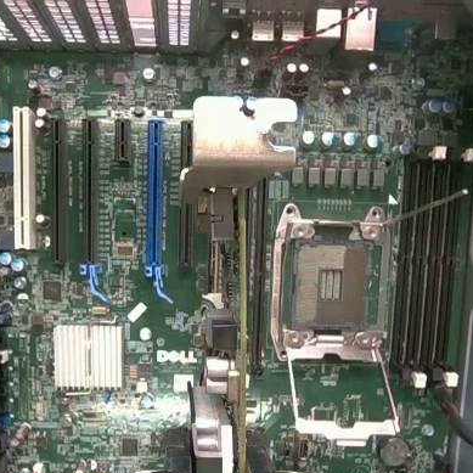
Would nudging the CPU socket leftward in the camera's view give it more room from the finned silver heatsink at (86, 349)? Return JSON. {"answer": "no"}
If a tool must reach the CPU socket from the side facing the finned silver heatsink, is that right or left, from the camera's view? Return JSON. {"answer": "left"}
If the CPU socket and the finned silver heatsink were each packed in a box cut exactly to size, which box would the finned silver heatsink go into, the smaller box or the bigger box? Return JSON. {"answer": "the smaller box"}
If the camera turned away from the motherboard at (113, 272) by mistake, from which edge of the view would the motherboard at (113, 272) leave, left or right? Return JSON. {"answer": "left"}
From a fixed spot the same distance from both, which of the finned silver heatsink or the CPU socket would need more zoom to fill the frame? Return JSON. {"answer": "the finned silver heatsink"}
